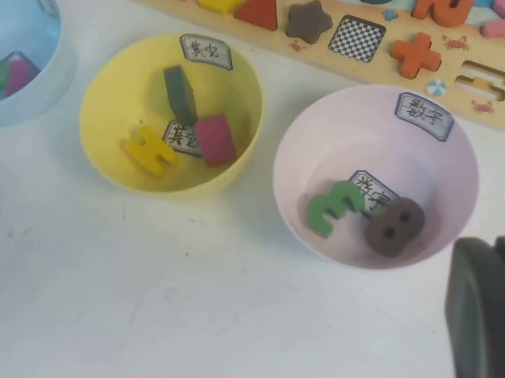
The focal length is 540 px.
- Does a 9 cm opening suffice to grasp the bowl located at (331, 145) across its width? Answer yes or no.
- No
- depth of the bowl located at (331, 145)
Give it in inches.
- Around 14.4 in.
